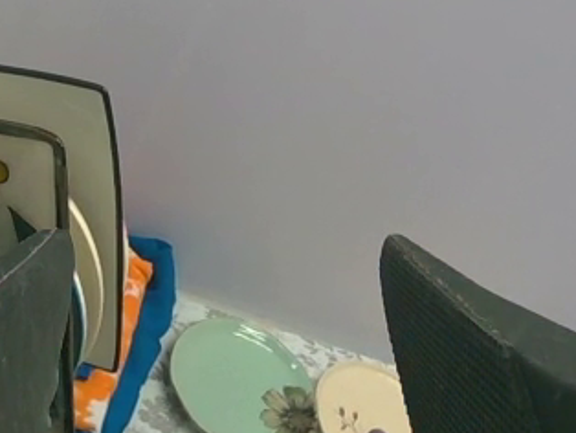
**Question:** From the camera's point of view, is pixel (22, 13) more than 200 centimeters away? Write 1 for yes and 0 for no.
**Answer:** 0

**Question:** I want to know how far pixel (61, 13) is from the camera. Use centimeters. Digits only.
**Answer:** 74.1

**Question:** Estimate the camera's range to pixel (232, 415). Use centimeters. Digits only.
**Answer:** 85.9

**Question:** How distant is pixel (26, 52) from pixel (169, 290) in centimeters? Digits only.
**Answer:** 33.6

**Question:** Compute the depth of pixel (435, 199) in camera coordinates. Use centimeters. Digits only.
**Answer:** 93.7

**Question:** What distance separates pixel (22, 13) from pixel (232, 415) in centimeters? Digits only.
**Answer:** 51.3

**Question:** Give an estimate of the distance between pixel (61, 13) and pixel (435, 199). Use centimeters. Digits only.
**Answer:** 51.0

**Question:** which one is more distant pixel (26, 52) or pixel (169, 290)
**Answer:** pixel (169, 290)

